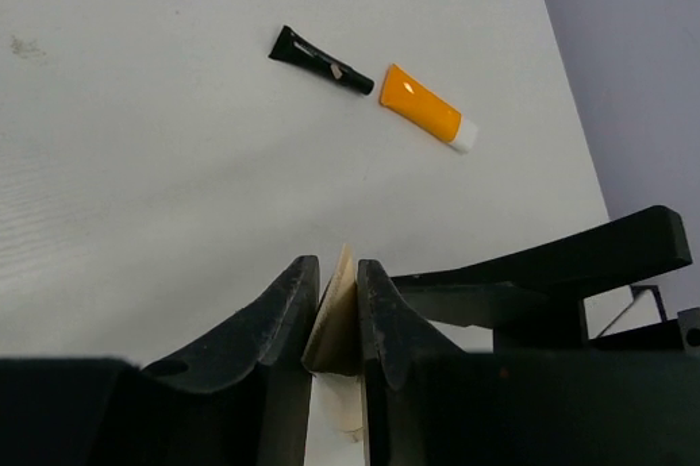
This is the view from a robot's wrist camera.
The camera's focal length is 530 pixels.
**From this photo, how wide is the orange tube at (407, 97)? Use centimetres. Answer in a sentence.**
I'd estimate 3.5 centimetres.

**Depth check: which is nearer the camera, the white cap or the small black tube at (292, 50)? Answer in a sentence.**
The small black tube is in front.

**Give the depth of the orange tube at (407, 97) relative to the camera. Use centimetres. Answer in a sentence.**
It's roughly 49.5 centimetres from the lens.

